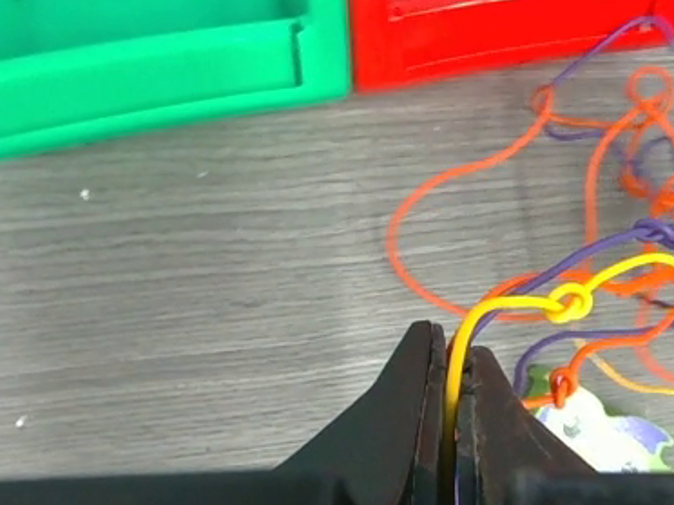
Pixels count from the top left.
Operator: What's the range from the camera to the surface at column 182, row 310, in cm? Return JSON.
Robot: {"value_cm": 26.6}
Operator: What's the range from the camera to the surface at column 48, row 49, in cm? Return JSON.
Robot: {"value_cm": 26.8}
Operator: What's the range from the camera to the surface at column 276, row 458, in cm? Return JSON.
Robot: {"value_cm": 26.4}
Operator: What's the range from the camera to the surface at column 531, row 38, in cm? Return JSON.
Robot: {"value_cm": 25.0}
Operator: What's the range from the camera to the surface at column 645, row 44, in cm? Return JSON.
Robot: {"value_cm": 26.3}
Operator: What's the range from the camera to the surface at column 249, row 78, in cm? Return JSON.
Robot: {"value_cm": 23.7}
